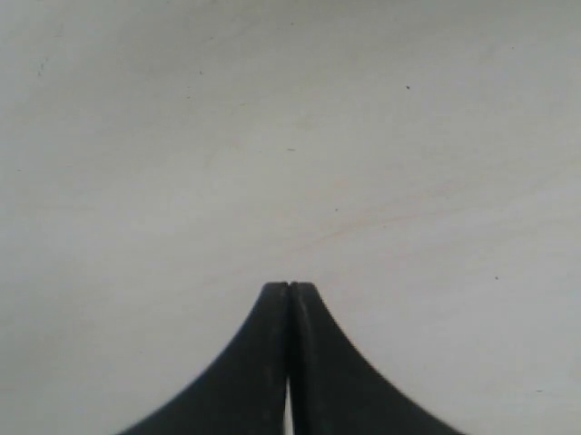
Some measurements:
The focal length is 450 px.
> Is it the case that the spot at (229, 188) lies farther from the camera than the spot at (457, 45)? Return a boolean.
true
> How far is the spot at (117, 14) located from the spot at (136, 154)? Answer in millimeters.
76 mm
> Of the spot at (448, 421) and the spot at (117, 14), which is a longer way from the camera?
the spot at (448, 421)
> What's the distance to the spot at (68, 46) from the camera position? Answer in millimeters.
249 mm
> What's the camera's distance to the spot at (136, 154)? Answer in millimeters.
263 mm
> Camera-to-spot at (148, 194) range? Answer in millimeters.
271 mm
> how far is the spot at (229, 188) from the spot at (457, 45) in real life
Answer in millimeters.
140 mm
